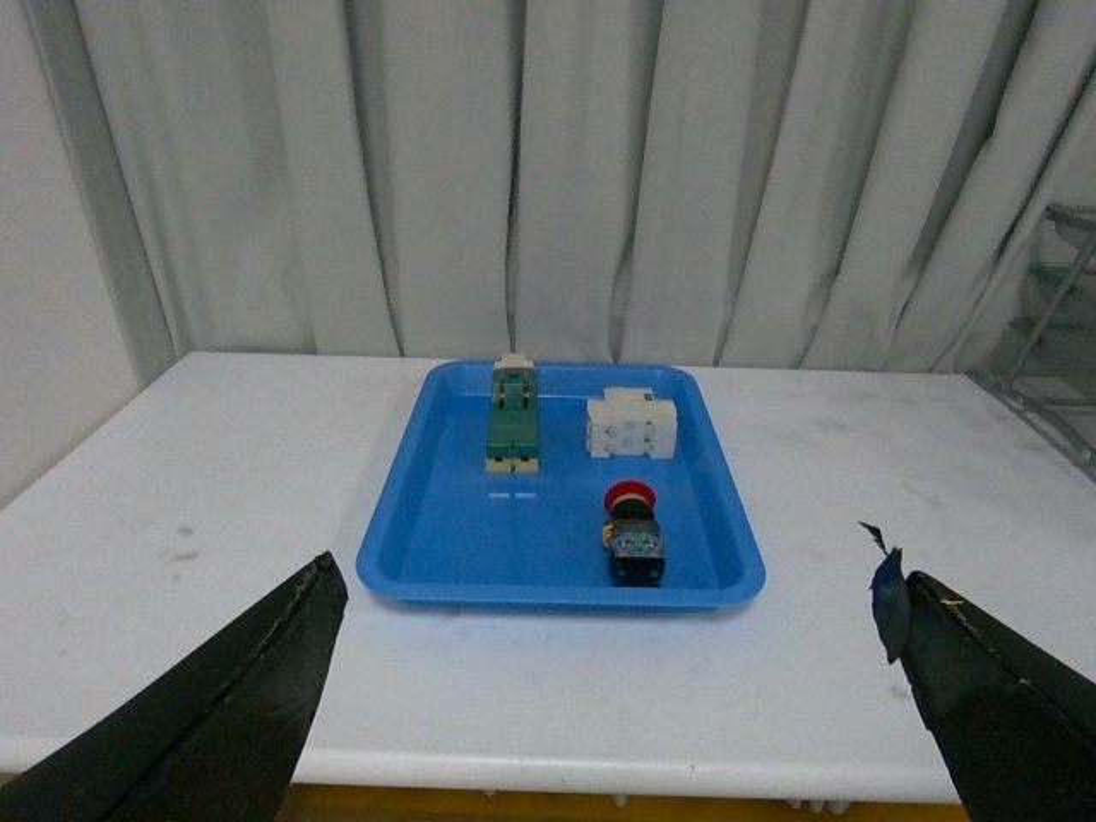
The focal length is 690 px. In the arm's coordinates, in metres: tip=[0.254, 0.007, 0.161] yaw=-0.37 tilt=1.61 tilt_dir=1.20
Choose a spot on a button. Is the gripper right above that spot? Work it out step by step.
Button: pixel (636, 531)
Going straight down, the gripper lands: below the image
Gap right in the image ≈ 0.057 m
Gap up in the image ≈ 0.291 m
Image right, in the arm's axes = (cos(yaw), sin(yaw)) = (cos(-0.37), sin(-0.37)) = (0.932, -0.362)
Image up, in the arm's axes = (-sin(yaw), cos(yaw)) = (0.362, 0.932)
Move = gap right * image right + gap up * image up = 0.057 * (0.932, -0.362) + 0.291 * (0.362, 0.932) = (0.158, 0.251) m
Target = tip + move = (0.254, 0.007) + (0.158, 0.251) = (0.412, 0.258) m
Distance to move = sqrt(0.158^2 + 0.251^2) = 0.297 m
Lined up (within 0.02 m)? 0.297 >= 0.02, so no
